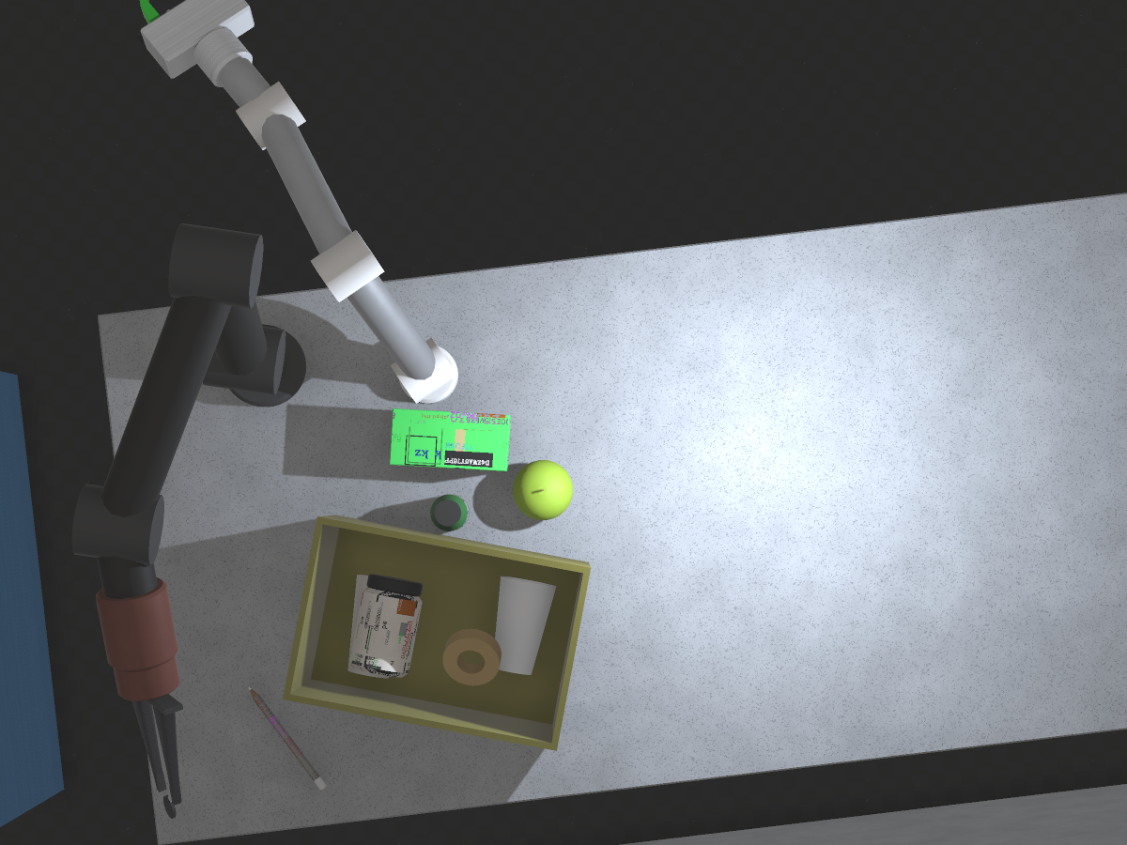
Prompt: I'm curious how wide the cup at <521, 622> is.
1. 0.02 metres
2. 0.05 metres
3. 0.04 metres
Response: 2

Prompt: From this photo, how wide is the jar?
1. 0.07 metres
2. 0.38 metres
3. 0.12 metres
4. 0.21 metres
Response: 1

Prompt: Please compute the straight-line distance between the pencil at <287, 740> and the jar at <386, 626>.
1. 0.22 metres
2. 0.16 metres
Response: 1

Prompt: Would you mind estimating how wide the box is?
1. 0.04 metres
2. 0.14 metres
3. 0.09 metres
4. 0.06 metres
Response: 4

Prompt: Depth to the box, please.
1. 1.56 metres
2. 2.80 metres
Response: 2

Prompt: Length of the straight line joining the cup at <521, 622> and the box at <450, 439>?
1. 0.22 metres
2. 0.45 metres
3. 0.91 metres
4. 1.83 metres
Response: 1

